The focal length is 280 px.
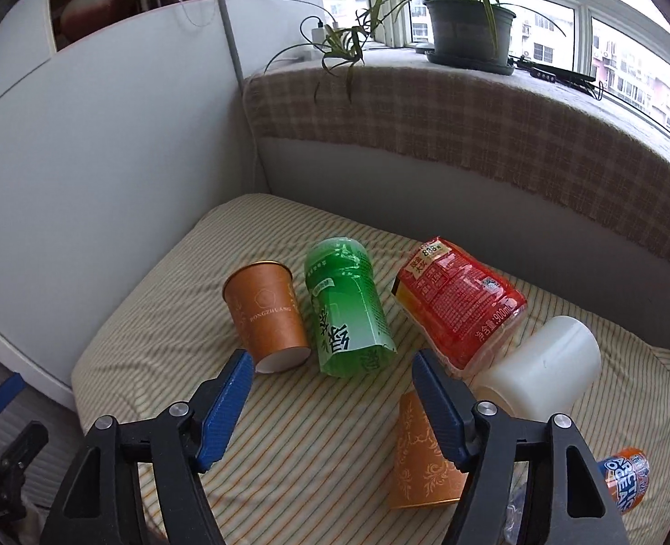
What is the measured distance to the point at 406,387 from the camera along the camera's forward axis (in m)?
0.22

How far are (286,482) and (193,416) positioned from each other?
6.32 inches

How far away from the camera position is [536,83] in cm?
26.8

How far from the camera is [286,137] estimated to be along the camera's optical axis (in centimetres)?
46.4

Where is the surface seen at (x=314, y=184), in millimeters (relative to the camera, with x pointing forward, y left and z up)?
(509, 38, 165)

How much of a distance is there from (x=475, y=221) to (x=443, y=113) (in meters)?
0.16

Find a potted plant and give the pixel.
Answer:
[469,22]

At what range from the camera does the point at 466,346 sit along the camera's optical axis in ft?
0.56

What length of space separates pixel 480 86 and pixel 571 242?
233 millimetres

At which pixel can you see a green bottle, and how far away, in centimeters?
(346, 309), 21.1 centimeters

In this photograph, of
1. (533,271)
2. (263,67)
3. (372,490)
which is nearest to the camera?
(372,490)

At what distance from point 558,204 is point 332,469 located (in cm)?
38.3

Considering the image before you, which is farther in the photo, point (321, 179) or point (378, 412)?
point (321, 179)

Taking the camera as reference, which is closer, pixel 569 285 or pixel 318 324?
pixel 318 324

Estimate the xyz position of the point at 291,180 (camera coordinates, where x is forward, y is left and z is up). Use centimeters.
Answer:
(53.9, 8.8, 18.6)

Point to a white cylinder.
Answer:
(544, 369)

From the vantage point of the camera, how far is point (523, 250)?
1.109ft

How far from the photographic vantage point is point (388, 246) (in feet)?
1.08

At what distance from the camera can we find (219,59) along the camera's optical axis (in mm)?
365

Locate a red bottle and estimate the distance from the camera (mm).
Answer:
[462,305], 178 mm

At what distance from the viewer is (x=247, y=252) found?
352mm

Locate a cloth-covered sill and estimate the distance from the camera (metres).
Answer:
[476, 127], 0.278 metres

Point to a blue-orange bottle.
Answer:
[624, 474]
